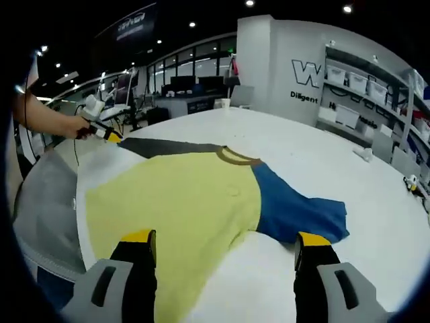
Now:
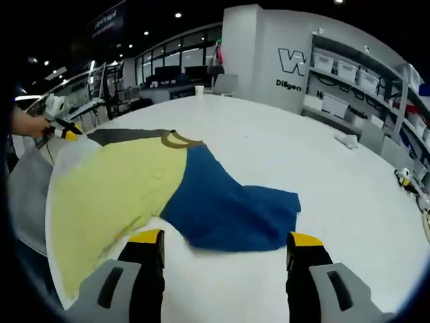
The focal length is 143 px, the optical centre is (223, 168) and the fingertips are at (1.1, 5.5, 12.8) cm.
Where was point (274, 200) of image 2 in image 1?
[332, 208]
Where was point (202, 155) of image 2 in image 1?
[267, 173]
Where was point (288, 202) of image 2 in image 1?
[340, 209]
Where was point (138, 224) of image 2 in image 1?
[239, 239]
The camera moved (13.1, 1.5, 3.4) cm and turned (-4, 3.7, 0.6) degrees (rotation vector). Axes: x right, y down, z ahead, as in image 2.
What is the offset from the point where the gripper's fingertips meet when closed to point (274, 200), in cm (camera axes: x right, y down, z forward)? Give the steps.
In image 1: (332, 208)
Lens distortion: too large to triangulate
Depth ≈ 20.5 cm
Right of the camera ≈ 7.9 cm
Down from the camera ≈ 4.9 cm
From the fingertips = (right, down, depth) - fingertips = (7.9, 4.9, 20.5) - (1.1, 5.5, 12.8) = (6.8, -0.6, 7.7) cm
Between the fingers? no
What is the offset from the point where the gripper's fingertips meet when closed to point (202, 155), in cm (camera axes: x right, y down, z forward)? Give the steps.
In image 1: (267, 173)
Lens distortion: small
With the camera's turn undone = (267, 173) rotated by (4, -3.7, -0.6) degrees = (257, 163)
Shift in x = 257 - 202 = 55 px
Pixels from centre = 257 - 223 = 34 px
Depth = (focal length × move right - pixels from centre × move ahead) / shift = (143 × 13.1 - 34 × 3.4) / 55 = (1873.3 - 115.6) / 55 = 1757.7 / 55 = 32.0 cm
Right of the camera = (x - centre x) × depth / focal length = (202 - 223) × 32.0 / 143 = -4.7 cm
Down from the camera = (y - centre y) × depth / focal length = (155 - 168) × 32.0 / 143 = -2.9 cm
From the fingertips = (right, down, depth) - fingertips = (-4.7, -2.9, 32.0) - (1.1, 5.5, 12.8) = (-5.8, -8.4, 19.2) cm
Between the fingers? no
